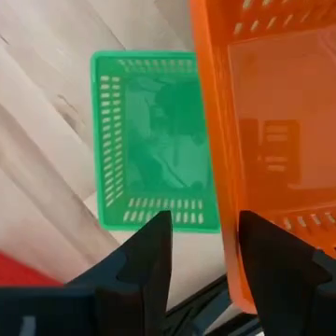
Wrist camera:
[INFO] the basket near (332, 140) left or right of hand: right
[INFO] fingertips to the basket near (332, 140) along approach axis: 8.7 centimetres
